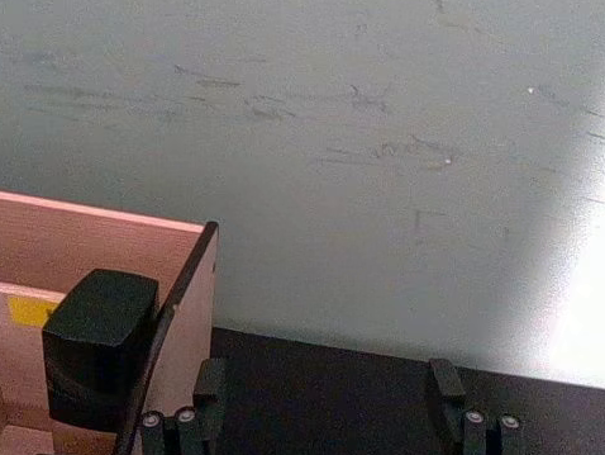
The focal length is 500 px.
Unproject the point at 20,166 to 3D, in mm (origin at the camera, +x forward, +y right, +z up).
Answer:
(341, -194, 42)

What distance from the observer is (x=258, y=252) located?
14.25 inches

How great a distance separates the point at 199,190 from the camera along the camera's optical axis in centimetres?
34.1

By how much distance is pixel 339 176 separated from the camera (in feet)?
1.08

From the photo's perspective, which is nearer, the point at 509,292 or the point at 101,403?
the point at 101,403

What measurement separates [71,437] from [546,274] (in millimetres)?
315

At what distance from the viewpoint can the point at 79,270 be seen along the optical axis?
255 millimetres

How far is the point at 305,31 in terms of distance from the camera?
0.938 ft

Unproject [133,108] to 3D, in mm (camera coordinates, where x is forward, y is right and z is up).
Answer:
(315, -107, 76)

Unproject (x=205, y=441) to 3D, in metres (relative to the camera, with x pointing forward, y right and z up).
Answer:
(0.134, -0.026, -0.057)

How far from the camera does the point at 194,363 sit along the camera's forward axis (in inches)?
9.44

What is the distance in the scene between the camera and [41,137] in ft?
1.08

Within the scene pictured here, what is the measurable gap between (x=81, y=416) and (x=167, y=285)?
0.305 feet

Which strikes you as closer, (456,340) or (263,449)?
(263,449)

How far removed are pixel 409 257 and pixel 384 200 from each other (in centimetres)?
4.9

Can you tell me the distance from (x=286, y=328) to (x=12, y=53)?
0.875ft

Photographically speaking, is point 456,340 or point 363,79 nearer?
point 363,79

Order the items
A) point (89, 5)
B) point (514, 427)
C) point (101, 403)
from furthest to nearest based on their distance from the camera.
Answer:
point (89, 5) > point (101, 403) > point (514, 427)

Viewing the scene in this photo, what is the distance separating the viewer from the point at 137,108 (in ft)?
1.03

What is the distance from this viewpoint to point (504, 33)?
28.0 cm

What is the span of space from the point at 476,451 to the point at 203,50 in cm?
25.6

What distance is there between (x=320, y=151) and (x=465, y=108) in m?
0.09

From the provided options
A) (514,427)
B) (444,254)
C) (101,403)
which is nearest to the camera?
(514,427)
